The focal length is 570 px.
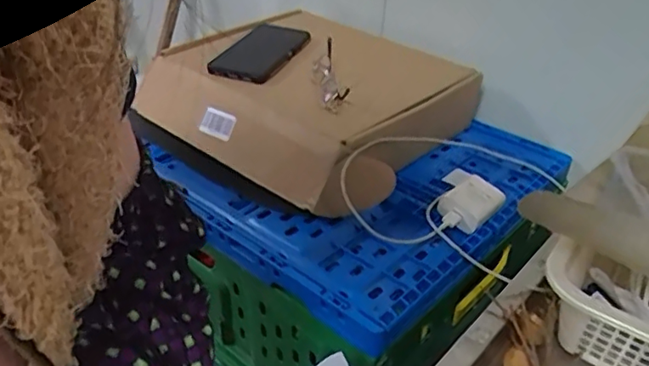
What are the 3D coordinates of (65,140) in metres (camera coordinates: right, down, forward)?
(-0.105, -0.017, 0.233)

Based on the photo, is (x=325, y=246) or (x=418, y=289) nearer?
(x=418, y=289)

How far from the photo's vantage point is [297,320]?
0.543 metres

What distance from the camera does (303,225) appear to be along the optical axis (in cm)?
58.4

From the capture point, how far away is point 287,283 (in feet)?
1.732

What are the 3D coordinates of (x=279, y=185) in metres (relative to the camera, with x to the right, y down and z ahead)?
(-0.048, 0.003, 0.599)

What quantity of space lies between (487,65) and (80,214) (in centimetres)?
69.0

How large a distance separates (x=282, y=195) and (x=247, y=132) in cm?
8.8

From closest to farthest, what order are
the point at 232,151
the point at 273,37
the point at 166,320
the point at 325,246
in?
the point at 166,320 < the point at 325,246 < the point at 232,151 < the point at 273,37

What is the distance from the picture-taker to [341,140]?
0.567 metres

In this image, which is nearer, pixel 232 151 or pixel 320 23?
pixel 232 151

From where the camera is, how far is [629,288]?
0.525 m

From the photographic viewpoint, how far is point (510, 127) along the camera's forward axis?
0.815 metres

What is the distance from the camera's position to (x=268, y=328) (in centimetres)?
59.3

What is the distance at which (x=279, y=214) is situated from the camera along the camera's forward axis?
1.954 ft

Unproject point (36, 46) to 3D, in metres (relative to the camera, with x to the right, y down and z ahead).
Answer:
(-0.105, -0.050, 0.208)

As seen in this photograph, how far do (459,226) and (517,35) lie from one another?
0.300 meters

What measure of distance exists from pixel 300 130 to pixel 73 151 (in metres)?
0.375

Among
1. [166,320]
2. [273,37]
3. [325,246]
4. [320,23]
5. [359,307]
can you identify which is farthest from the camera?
[320,23]

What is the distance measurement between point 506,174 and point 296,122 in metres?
0.270

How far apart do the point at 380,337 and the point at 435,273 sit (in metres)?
0.087

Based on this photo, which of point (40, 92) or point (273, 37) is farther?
point (273, 37)

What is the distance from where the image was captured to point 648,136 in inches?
24.40
